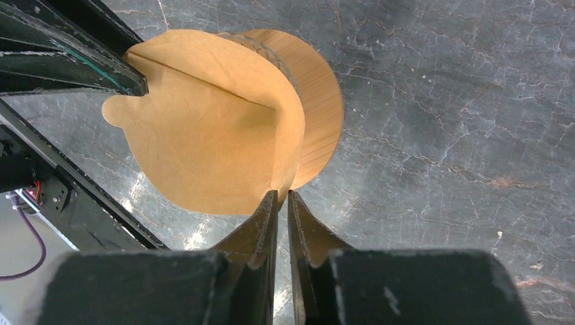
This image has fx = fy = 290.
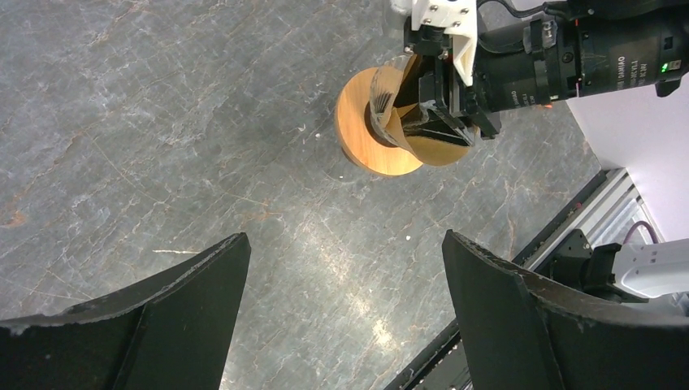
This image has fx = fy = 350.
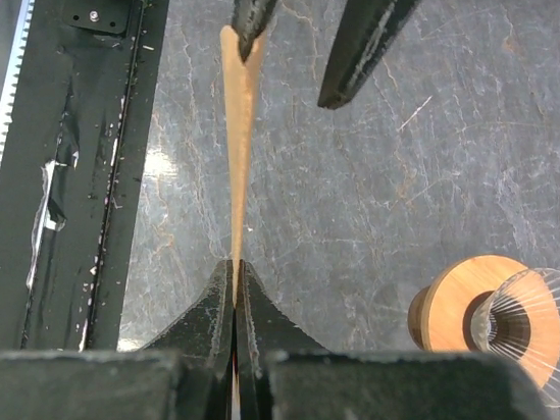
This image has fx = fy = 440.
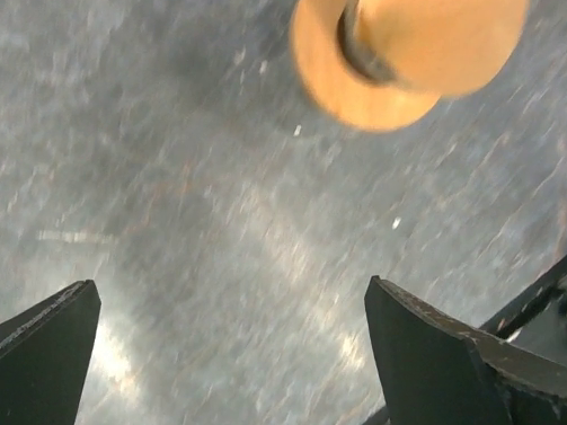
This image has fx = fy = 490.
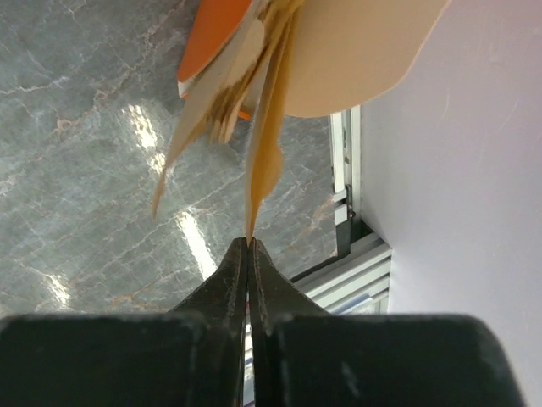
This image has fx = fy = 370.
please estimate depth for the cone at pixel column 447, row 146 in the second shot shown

293 millimeters.

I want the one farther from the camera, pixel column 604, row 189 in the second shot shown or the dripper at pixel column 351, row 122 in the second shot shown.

Pixel column 604, row 189 in the second shot shown.

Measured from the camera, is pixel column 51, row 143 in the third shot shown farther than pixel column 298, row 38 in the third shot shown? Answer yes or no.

No.

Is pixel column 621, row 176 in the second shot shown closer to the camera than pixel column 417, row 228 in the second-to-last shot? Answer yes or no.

No.

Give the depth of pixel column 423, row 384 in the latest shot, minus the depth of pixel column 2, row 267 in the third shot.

-387 millimeters.

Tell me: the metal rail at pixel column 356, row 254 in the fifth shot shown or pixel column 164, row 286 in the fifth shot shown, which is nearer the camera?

Pixel column 164, row 286 in the fifth shot shown.

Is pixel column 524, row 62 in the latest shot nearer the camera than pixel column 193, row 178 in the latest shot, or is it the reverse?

Pixel column 524, row 62 in the latest shot.

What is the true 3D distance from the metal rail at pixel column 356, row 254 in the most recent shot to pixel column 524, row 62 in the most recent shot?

244 millimeters.

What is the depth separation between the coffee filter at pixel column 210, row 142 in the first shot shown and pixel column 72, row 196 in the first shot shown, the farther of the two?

345 millimeters.

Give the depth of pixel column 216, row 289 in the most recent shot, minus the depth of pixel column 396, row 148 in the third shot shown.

-450 millimeters.

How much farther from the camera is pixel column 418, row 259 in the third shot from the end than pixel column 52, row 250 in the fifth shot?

315 millimeters.

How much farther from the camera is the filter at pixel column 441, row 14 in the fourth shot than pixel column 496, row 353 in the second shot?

165 millimeters.

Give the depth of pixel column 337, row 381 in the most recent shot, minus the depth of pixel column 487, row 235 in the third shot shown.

-519 millimeters.

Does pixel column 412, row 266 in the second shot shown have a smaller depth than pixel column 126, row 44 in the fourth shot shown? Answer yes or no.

No.

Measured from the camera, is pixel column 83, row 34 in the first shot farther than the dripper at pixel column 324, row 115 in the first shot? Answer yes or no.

No.

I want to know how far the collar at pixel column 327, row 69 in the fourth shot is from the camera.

326 millimeters.

